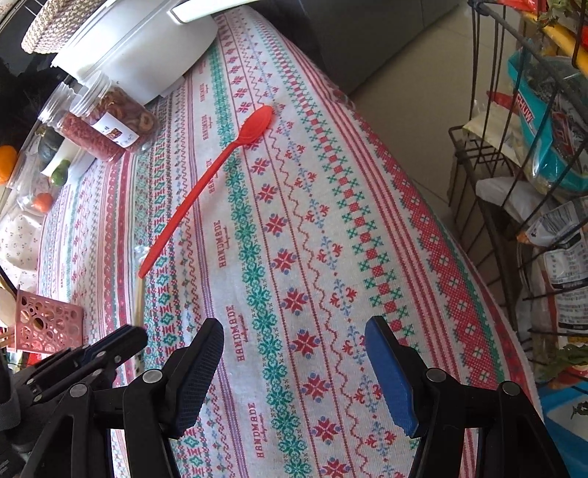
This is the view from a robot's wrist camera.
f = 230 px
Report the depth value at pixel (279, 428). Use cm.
14.8
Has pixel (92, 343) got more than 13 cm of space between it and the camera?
Yes
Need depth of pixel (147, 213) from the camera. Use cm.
26.1
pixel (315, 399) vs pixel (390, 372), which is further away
pixel (315, 399)
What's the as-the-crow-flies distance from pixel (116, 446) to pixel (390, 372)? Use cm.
31.6
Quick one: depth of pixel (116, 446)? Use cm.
19.1
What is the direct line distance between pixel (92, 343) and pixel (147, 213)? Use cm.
17.6
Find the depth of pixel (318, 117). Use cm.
21.3
